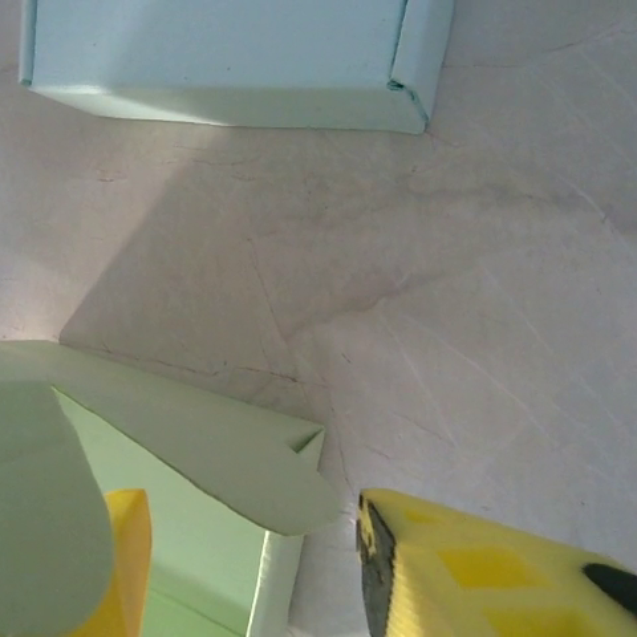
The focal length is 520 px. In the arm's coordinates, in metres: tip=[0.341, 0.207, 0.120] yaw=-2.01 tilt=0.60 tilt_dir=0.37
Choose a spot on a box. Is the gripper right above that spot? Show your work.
Box: pixel (263, 63)
Spot straight below the gripper: (384, 400)
Error right in the image ≈ -0.026 m
Error up in the image ≈ 0.108 m
Image right, in the arm's axes = (cos(yaw), sin(yaw)) = (cos(-2.01), sin(-2.01)) = (-0.425, -0.905)
Image up, in the arm's axes = (-sin(yaw), cos(yaw)) = (0.905, -0.425)
Move = error right * image right + error up * image up = -0.026 * (-0.425, -0.905) + 0.108 * (0.905, -0.425) = (0.109, -0.022) m
Target = tip + move = (0.341, 0.207) + (0.109, -0.022) = (0.450, 0.185) m
Length of the move = sqrt(0.109^2 + (-0.022)^2) = 0.111 m
Lined up (within 0.02 m)? 0.111 >= 0.02, so no
